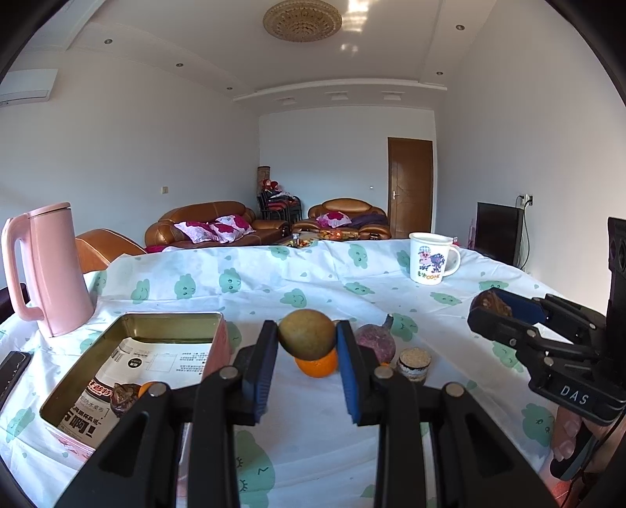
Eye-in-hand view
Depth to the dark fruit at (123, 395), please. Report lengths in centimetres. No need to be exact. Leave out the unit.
14
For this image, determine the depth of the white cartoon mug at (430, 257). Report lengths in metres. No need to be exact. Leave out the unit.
0.44
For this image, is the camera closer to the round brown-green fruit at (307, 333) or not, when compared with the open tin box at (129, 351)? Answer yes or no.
yes
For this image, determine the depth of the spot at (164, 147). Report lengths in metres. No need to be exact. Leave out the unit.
2.34
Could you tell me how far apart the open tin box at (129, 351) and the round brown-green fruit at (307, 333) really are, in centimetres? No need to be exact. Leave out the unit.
26
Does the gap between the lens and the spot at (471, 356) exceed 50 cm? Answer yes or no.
no
